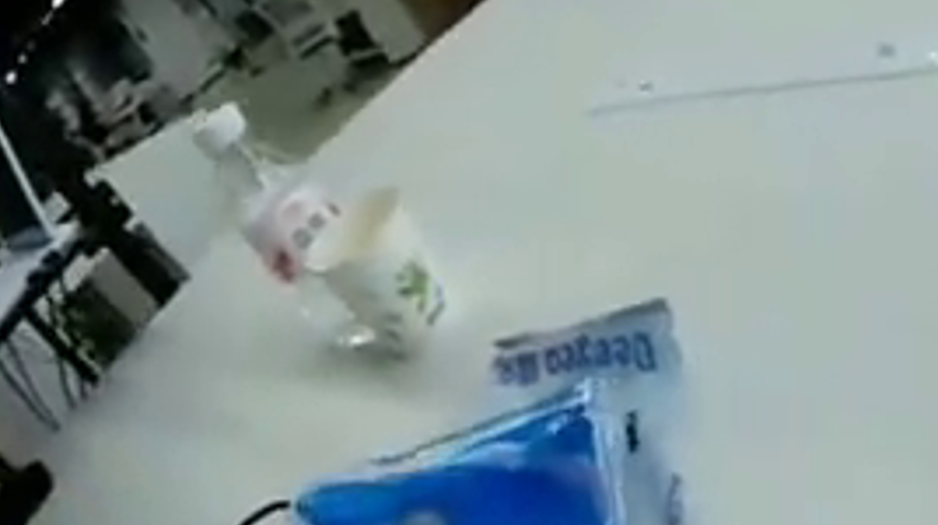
Estimate the paper cup @ (x=369, y=253)'s real width, not how big it looks in the image. Measure in inches. Return JSON.
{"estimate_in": 2.4}
Can you measure the paper cup @ (x=369, y=253) to the bottle @ (x=281, y=208)? Measure in inches. Return JSON.
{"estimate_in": 2.9}
How much does the paper cup @ (x=369, y=253) measure along its longest side? Measure in inches. Return JSON.
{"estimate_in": 3.5}
